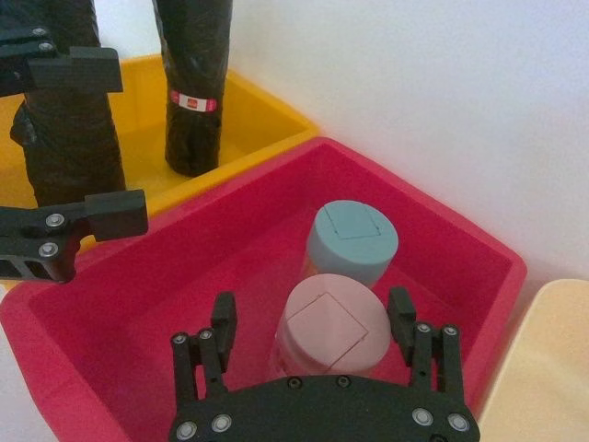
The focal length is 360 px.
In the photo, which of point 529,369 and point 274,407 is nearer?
point 274,407

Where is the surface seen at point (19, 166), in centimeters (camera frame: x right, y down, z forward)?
(-21.9, -4.3, 28.4)

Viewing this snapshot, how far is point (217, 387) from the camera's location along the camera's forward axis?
0.117 m

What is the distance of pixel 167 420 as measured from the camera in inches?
7.52

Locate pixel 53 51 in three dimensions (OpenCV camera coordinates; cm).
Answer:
(-9.9, -6.9, 14.6)

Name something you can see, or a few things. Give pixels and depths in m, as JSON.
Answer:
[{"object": "grey-blue lid", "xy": [356, 241], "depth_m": 0.196}]

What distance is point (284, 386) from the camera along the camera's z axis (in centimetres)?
10.6

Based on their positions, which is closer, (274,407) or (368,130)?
(274,407)

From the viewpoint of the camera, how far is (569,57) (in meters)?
0.196

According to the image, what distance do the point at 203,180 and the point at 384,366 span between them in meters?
0.163

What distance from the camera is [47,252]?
0.104 metres

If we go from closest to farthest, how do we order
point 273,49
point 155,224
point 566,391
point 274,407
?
point 274,407
point 155,224
point 566,391
point 273,49

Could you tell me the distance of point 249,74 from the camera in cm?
34.1

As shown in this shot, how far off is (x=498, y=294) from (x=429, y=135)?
0.120 m

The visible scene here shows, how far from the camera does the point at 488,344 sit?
0.186 metres

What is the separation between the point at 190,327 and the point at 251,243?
0.080 m

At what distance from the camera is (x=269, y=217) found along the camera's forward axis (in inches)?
11.08

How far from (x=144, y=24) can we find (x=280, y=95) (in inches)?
8.22
